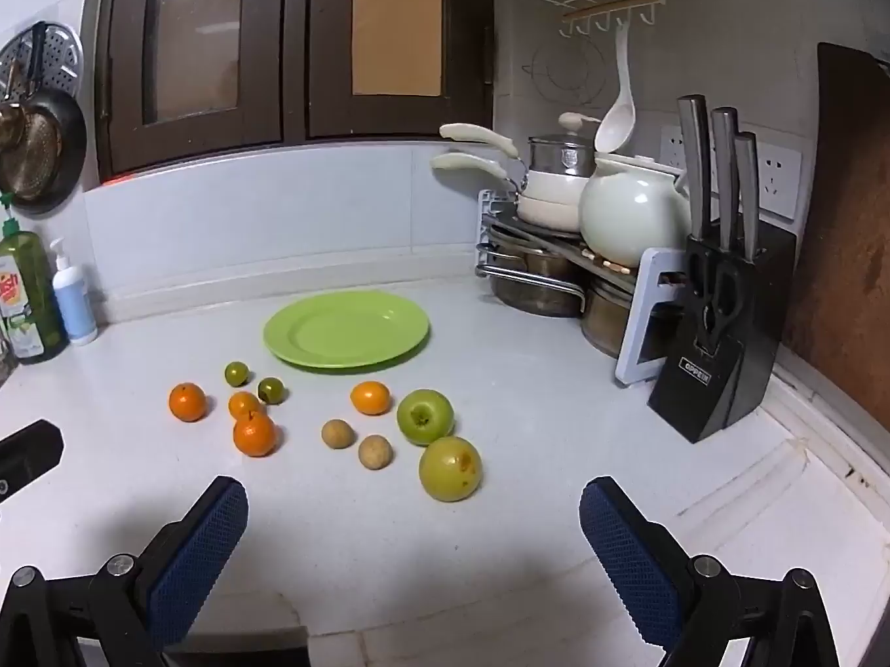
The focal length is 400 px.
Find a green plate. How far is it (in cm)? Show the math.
Position in the image: (333, 329)
Endpoints: (262, 334), (429, 325)
Size in pixels = √((429 - 262)² + (334 - 325)²) = 167 px
Actual size ≈ 22.2 cm
Depth = focal length · actual size / size in pixels = 400 · 22.2 / 167 = 53.2 cm
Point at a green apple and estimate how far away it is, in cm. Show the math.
Position in the image: (425, 411)
Endpoints: (400, 429), (449, 402)
Size in pixels = √((449 - 400)² + (429 - 402)²) = 56 px
Actual size ≈ 4.8 cm
Depth = focal length · actual size / size in pixels = 400 · 4.8 / 56 = 34.3 cm
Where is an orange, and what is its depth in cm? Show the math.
Position in the image: (369, 397)
Endpoints: (350, 398), (391, 398)
Size in pixels = 391 - 350 = 41 px
Actual size ≈ 4.1 cm
Depth = focal length · actual size / size in pixels = 400 · 4.1 / 41 = 40.0 cm
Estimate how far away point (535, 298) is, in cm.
59.9
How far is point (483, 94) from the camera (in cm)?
66.0
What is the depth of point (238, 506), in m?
0.098
